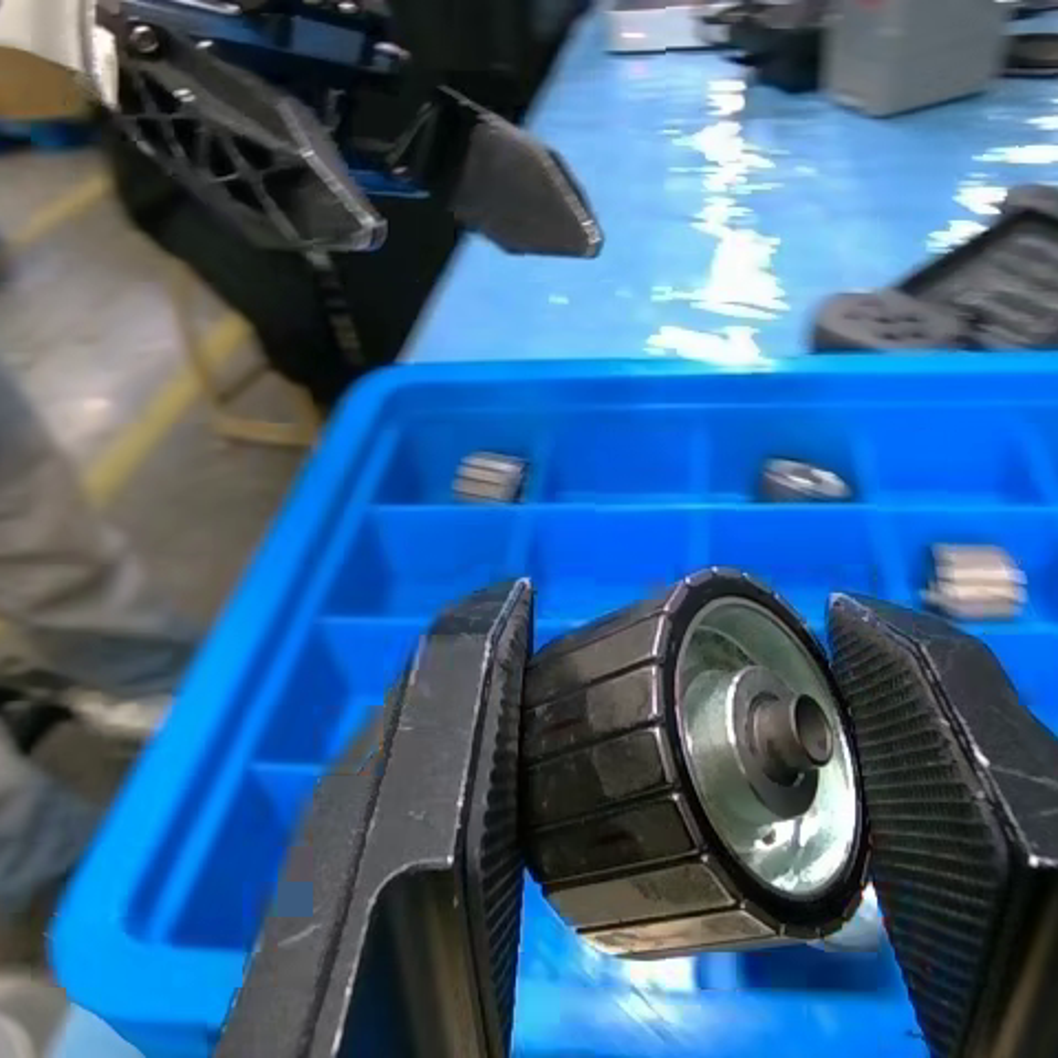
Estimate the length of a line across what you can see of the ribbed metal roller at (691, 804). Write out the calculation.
True size ~ 3.3 cm
Edges: (665, 595), (709, 949)
Size in pixels = sqrt((709 - 665)**2 + (949 - 595)**2) = 357 px
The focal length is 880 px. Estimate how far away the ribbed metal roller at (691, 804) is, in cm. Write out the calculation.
Depth = focal length * true size / size in pixels = 880 * 3.3 / 357 = 8.1 cm
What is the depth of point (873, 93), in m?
0.61
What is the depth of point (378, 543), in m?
0.26
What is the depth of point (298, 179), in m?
0.17
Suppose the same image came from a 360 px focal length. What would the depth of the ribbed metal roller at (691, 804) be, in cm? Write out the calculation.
Depth = focal length * true size / size in pixels = 360 * 3.3 / 357 = 3.3 cm
